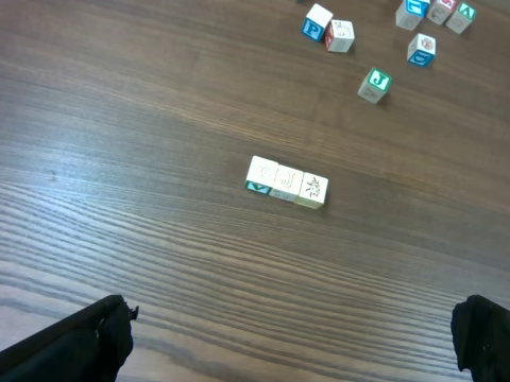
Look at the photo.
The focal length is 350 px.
1. Compared with 70 millimeters, is the green-faced cube at (374,88) narrower?
yes
2. For the green-faced cube at (374,88) to reach the bird-marked cube at (320,16), which vertical direction in the image does it need to move?
up
3. hey, quick one: which side does the green-faced cube at (374,88) need to scoot toward to be centred horizontally in the picture?
left
